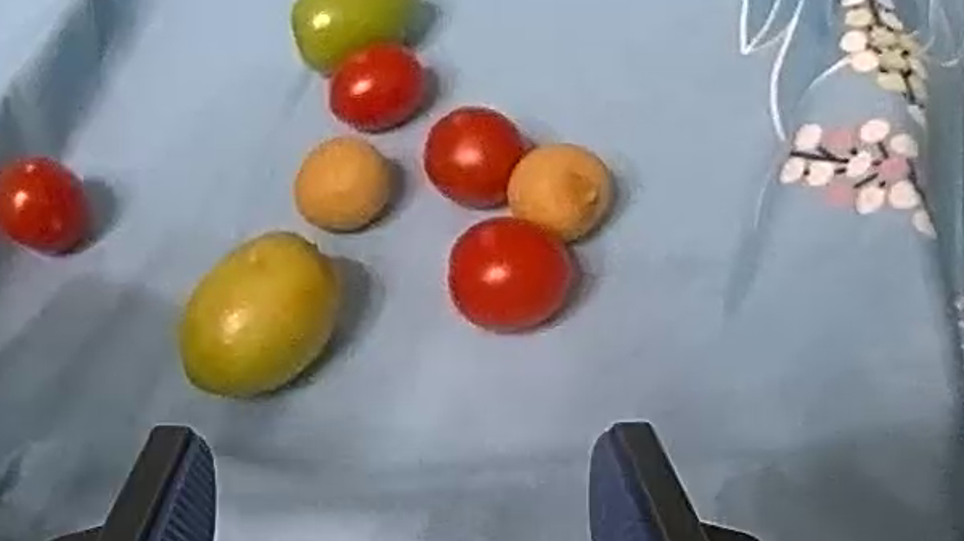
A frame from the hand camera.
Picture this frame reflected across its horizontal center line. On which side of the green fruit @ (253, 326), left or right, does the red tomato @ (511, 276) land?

right

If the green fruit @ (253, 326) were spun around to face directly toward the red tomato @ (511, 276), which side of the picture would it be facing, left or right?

right

